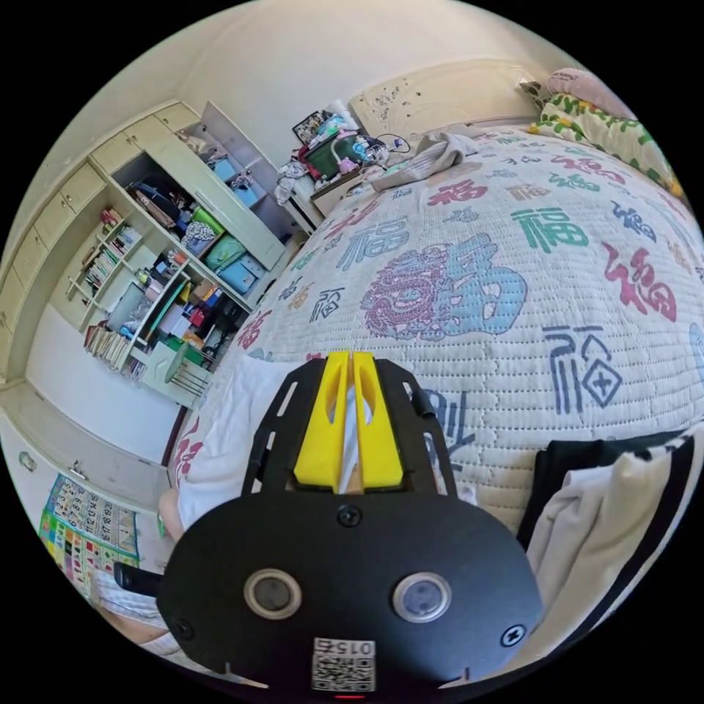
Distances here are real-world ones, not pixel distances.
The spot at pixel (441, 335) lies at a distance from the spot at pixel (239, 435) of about 305 millimeters.
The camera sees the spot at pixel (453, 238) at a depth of 256 millimeters.
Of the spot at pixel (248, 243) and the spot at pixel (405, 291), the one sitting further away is the spot at pixel (248, 243).
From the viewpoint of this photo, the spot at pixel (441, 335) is 191 millimeters away.
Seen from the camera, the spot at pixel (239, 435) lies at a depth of 273 millimeters.
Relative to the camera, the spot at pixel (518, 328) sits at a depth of 146 millimeters.
